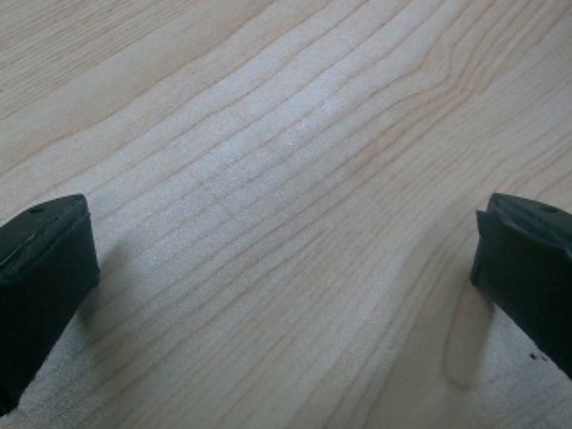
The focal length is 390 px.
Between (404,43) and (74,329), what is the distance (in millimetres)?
129

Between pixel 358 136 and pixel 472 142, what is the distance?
33 millimetres

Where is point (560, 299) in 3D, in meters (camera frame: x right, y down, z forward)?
(0.046, 0.014, 0.069)

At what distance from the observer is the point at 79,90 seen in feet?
0.369

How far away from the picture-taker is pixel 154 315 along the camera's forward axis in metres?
0.090

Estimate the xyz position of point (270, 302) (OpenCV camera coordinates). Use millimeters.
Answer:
(-4, 21, 93)

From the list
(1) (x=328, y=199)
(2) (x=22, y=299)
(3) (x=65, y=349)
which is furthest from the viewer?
(1) (x=328, y=199)

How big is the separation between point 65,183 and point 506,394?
4.74 inches

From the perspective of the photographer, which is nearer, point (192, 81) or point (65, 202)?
point (65, 202)

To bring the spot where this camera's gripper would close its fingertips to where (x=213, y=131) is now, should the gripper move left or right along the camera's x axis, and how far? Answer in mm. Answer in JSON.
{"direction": "left", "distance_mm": 22}

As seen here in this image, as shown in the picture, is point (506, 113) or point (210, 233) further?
point (506, 113)

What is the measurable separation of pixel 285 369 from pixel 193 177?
0.054 m

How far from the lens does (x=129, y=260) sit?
94mm

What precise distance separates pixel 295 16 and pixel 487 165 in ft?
0.253

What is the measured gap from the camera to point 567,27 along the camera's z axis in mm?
138

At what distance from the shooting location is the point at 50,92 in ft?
0.366

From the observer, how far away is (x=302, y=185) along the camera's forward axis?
0.107 metres

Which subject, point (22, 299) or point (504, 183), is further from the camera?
point (504, 183)

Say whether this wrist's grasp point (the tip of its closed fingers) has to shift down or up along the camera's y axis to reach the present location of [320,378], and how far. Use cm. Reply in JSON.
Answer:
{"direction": "down", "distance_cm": 3.1}

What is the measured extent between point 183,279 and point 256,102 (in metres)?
0.057

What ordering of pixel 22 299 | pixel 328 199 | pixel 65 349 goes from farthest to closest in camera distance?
pixel 328 199
pixel 65 349
pixel 22 299

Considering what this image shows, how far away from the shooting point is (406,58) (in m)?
0.127

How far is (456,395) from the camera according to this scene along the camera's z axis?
0.090 metres

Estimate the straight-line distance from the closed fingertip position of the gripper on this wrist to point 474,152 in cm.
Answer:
5.8

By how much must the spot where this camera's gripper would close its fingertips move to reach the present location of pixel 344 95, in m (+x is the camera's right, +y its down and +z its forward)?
(0.016, -0.043, 0.006)

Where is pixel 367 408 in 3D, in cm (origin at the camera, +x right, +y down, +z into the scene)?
(1.8, 4.3, 8.7)

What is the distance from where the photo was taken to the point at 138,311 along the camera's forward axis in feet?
0.294
